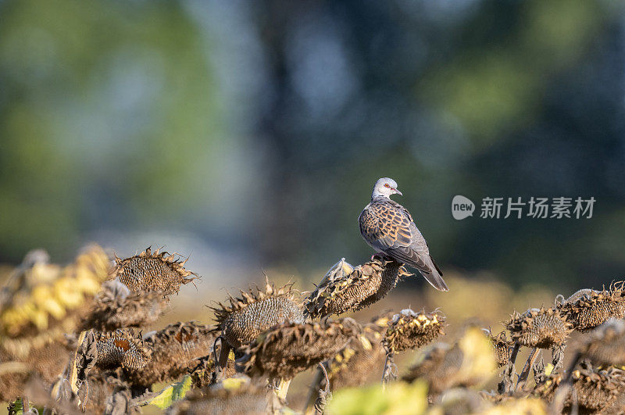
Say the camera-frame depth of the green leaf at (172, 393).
It's about 1.52 metres away.

